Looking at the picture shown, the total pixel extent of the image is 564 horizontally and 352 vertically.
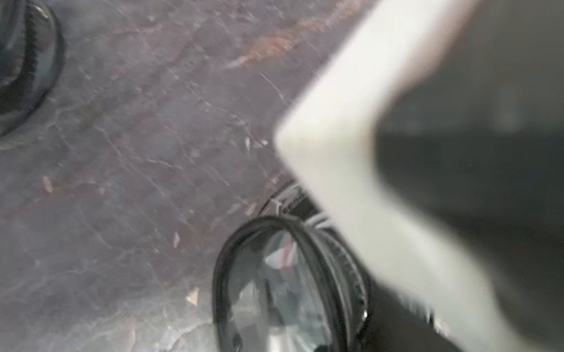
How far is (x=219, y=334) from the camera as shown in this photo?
0.517 ft

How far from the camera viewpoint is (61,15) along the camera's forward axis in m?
0.17

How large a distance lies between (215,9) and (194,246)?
0.10 metres

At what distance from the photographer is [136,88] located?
0.564ft

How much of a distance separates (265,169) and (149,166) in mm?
49

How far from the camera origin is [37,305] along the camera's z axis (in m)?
0.17

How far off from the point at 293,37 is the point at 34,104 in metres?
0.11

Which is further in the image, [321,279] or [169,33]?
[169,33]

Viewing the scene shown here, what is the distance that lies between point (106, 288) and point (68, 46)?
0.10 m

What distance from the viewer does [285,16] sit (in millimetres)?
179

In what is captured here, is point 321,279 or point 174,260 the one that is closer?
point 321,279

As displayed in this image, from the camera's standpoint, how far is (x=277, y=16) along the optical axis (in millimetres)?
179

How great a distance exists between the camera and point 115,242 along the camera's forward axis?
0.552 ft

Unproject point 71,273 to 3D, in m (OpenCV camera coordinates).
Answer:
(-0.083, 0.036, 0.166)

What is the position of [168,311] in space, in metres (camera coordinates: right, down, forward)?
(-0.046, 0.053, 0.169)

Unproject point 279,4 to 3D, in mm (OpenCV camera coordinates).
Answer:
(0, -79, 180)

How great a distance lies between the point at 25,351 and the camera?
16.4 cm

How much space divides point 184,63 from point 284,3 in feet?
0.18

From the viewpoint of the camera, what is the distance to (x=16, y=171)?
0.17 m

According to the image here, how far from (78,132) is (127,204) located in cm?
3.5
